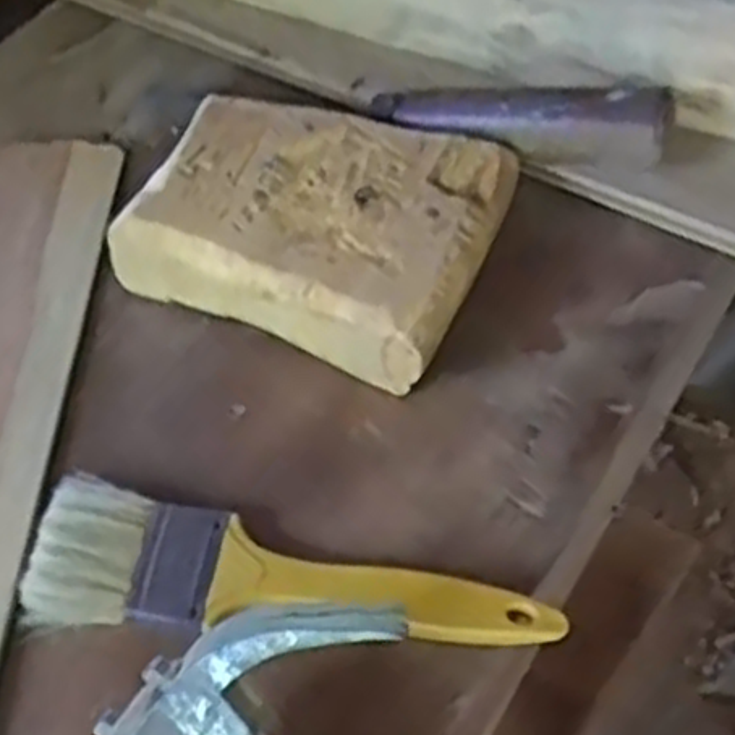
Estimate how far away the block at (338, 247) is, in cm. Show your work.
Opposite edges: (151, 175), (467, 296)
Actual size ≈ 13.2 cm
Apparent size = √((467 − 151)² + (296 − 175)²) = 338 px
Focal length ≈ 1120 px
Distance from the camera = focal length × actual size / apparent size = 1120 × 13.2 / 338 = 43.7 cm
